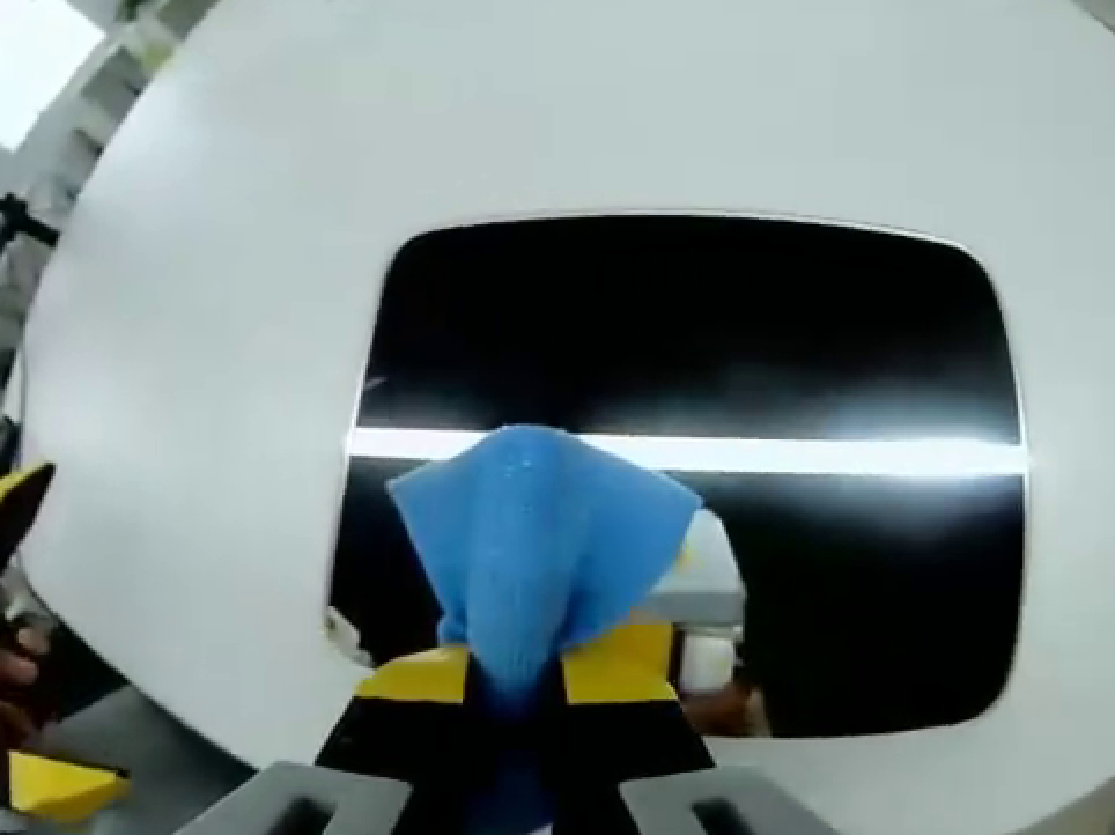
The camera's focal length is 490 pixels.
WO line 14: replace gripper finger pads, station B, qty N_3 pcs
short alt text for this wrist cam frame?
Gripper wiping a glossy black panel
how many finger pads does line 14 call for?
N_3 pcs
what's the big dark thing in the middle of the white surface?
It's a glossy black rectangular panel with rounded corners.
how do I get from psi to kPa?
Multiply the psi value by about 6.895 to get kPa.
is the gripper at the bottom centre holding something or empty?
It's holding something between its yellow-tipped jaws.
Do you know how wide the blue cleaning cloth near 537,537 is? (in cm) Tell me briefly.
Roughly 5.4 cm.
